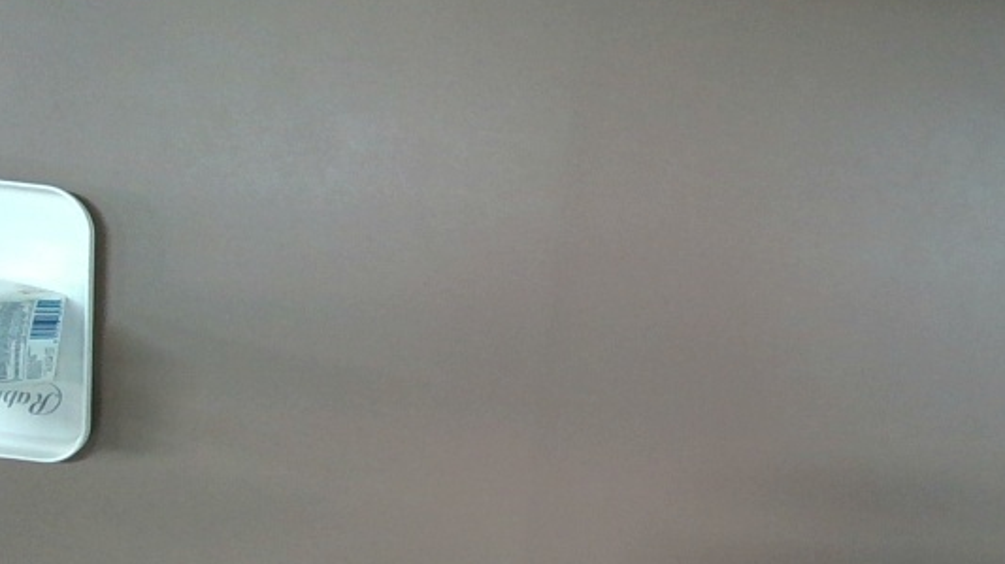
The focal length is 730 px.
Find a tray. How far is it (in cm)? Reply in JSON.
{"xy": [44, 217], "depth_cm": 56.6}
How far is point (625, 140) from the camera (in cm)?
55.4
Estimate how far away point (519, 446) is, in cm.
58.7
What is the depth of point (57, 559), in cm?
61.0
